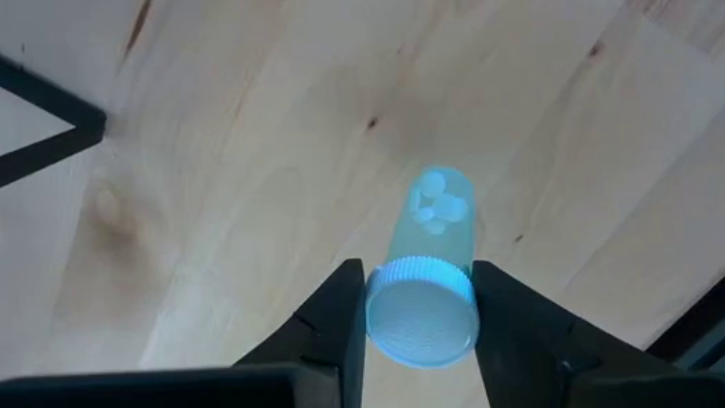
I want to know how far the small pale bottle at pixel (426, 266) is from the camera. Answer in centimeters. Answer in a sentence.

The camera is separated from the small pale bottle at pixel (426, 266) by 9.5 centimeters.

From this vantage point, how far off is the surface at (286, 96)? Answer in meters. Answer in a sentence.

In this image, the depth of the surface at (286, 96) is roughly 0.161 meters.

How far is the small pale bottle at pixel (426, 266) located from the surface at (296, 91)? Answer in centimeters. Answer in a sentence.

The straight-line distance between the small pale bottle at pixel (426, 266) and the surface at (296, 91) is 9.1 centimeters.

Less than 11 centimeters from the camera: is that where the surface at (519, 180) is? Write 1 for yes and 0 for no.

0

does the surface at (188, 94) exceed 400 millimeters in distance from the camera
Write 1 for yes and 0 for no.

0

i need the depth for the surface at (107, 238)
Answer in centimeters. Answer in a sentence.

The surface at (107, 238) is at a depth of 19.7 centimeters.

